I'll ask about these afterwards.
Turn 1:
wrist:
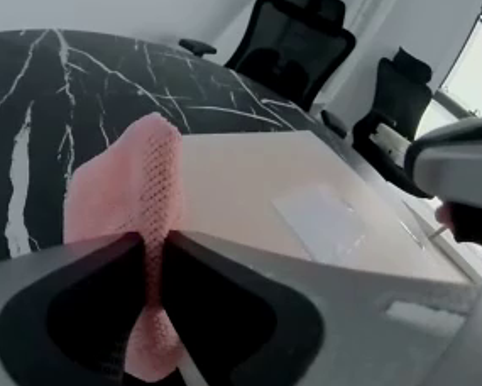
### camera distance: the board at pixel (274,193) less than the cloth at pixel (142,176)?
no

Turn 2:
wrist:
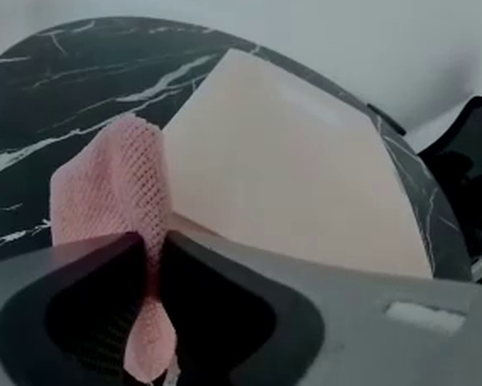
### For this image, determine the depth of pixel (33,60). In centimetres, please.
22.7

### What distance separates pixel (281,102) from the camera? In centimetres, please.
29.0

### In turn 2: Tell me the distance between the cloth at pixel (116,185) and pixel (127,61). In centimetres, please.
31.2

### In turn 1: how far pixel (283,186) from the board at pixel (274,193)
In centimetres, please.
1.4

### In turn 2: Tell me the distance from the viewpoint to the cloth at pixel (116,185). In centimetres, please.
10.0

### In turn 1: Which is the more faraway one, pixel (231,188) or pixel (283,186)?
pixel (283,186)

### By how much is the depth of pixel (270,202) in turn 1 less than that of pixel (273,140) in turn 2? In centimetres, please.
5.1

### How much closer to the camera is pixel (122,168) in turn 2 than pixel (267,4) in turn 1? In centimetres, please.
97.1

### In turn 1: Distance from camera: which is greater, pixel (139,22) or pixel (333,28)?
pixel (333,28)

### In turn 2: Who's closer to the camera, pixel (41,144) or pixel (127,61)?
pixel (41,144)

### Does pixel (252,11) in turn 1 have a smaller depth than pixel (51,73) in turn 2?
no

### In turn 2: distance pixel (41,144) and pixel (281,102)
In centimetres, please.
25.7

